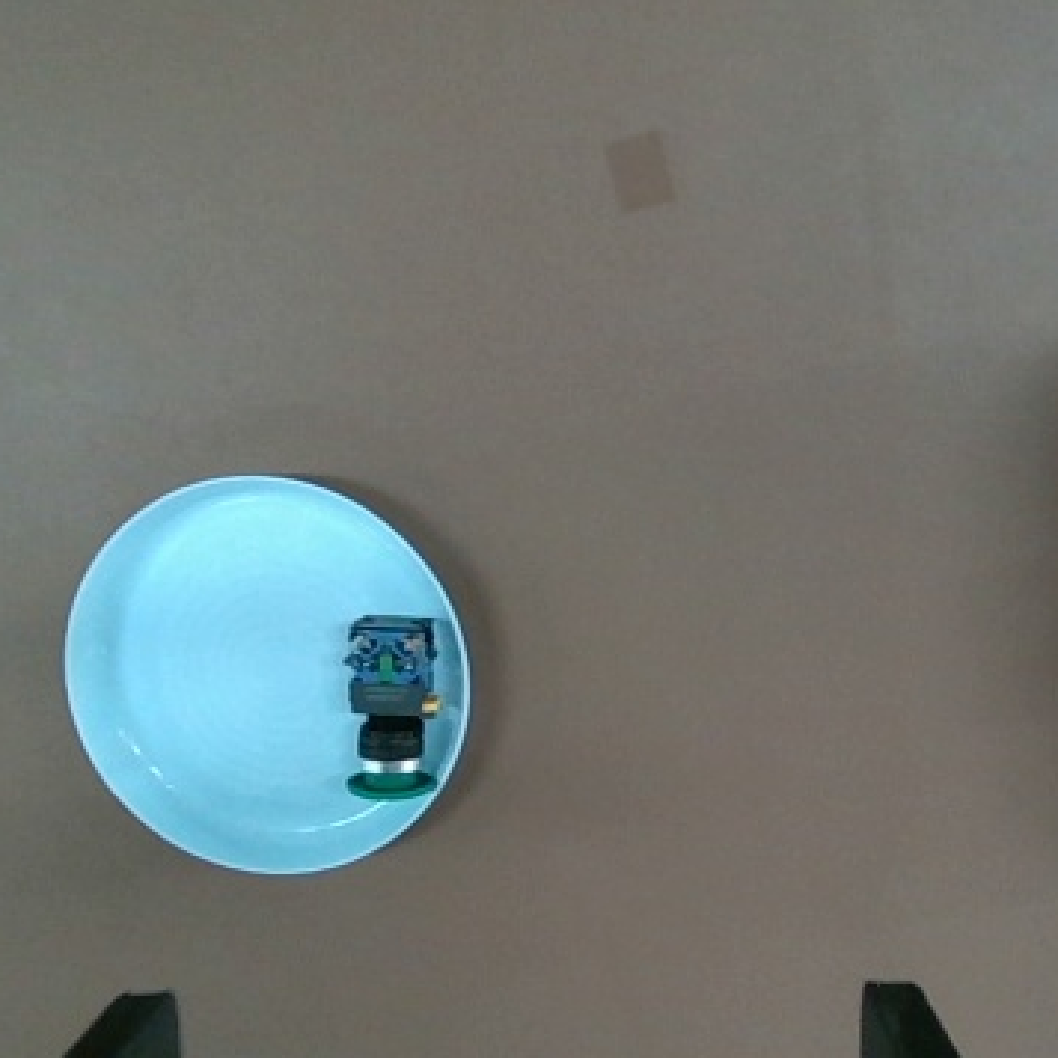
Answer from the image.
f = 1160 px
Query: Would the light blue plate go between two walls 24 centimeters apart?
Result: Yes
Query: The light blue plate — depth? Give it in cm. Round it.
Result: 53
